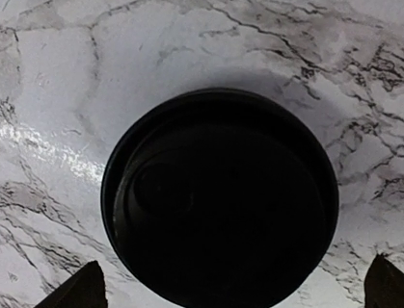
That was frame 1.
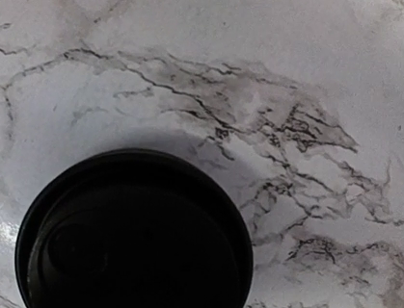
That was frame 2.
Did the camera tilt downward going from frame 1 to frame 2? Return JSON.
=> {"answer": "no"}
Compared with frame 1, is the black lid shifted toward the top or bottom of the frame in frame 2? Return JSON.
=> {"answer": "bottom"}
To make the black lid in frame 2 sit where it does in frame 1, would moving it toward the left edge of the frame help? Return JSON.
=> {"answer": "no"}
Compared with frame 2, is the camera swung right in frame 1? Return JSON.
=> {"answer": "no"}
